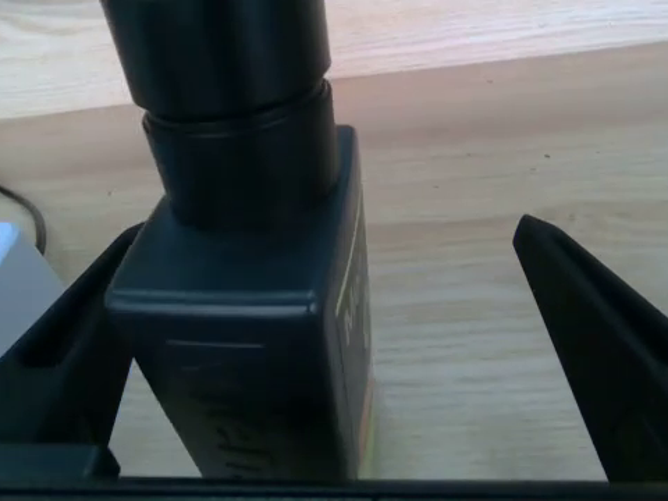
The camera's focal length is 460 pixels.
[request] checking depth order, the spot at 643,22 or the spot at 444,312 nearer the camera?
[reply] spot at 444,312
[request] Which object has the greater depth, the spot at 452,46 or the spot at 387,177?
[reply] spot at 452,46
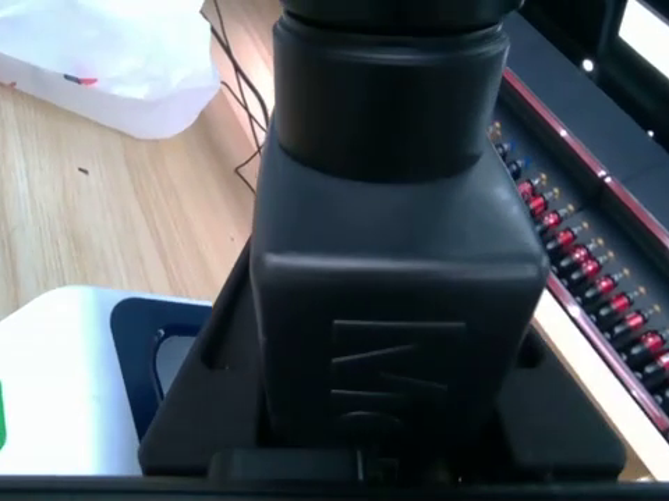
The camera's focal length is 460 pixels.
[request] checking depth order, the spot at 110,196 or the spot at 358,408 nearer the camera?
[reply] spot at 358,408
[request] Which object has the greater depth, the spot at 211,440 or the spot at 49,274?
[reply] spot at 49,274
